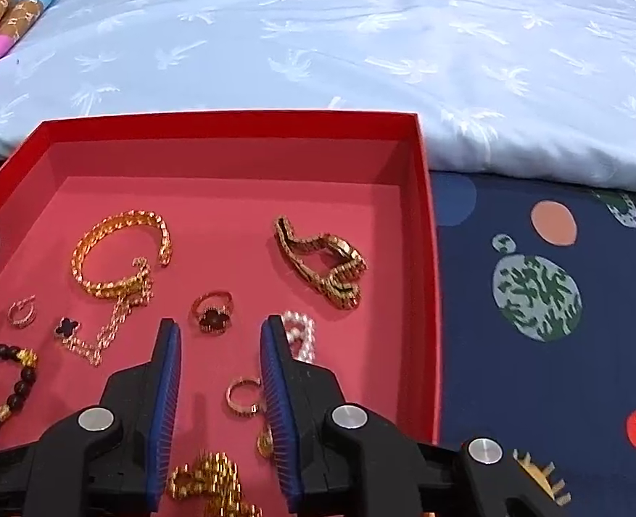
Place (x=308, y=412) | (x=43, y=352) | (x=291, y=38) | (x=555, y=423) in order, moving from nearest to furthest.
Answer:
(x=308, y=412), (x=555, y=423), (x=43, y=352), (x=291, y=38)

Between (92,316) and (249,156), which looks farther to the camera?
(249,156)

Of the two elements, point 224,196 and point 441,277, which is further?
point 224,196

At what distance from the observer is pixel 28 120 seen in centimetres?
27.5

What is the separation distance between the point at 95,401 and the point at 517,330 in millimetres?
194

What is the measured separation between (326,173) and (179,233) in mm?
91

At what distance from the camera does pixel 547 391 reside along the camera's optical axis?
0.173m

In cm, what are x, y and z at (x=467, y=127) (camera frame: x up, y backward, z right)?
(7.2, -24.2, 8.9)

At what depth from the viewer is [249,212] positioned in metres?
0.249

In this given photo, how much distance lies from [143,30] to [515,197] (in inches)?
13.95

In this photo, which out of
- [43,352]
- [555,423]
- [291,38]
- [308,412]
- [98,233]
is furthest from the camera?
[291,38]

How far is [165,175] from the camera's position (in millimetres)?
270

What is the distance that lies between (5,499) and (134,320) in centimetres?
15.4

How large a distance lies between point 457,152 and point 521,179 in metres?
0.048

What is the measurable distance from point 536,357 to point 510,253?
60mm

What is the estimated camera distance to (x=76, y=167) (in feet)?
0.890

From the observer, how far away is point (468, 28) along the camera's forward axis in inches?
13.37

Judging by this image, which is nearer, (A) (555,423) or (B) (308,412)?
(B) (308,412)

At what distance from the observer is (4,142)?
272 millimetres

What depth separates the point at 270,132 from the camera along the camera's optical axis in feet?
0.791

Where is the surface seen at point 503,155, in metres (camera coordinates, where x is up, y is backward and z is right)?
(0.056, -0.242, 0.111)

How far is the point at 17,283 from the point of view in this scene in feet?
0.716

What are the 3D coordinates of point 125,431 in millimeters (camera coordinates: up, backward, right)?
(-34, -75, -35)
